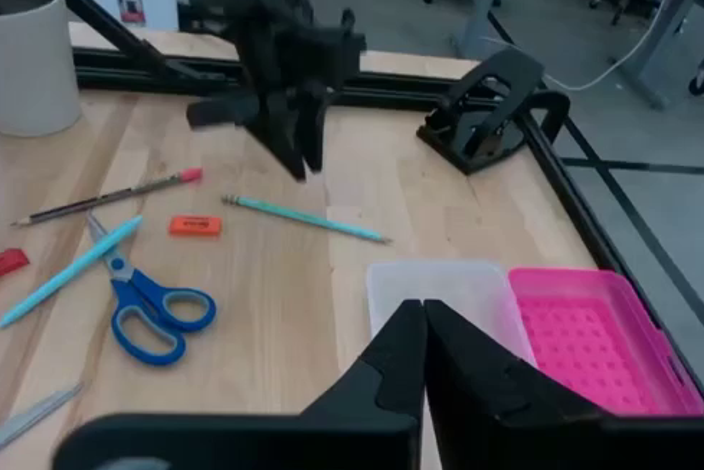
Q: With x set to the red eraser at <6, 261>'s center column, would img[:, x:] contain the teal pen at <131, 225>'s center?
A: yes
Q: An arrow drawn on the photo from the red eraser at <6, 261> to the teal pen at <131, 225> points which way horizontally, right or left?
A: right
